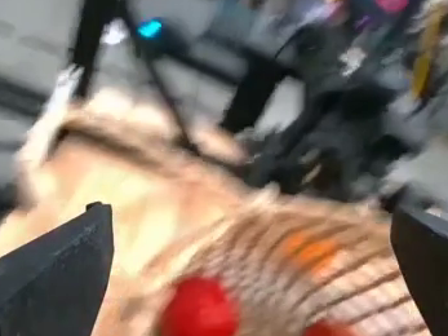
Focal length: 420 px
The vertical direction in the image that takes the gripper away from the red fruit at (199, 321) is up.
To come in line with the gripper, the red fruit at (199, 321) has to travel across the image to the right.
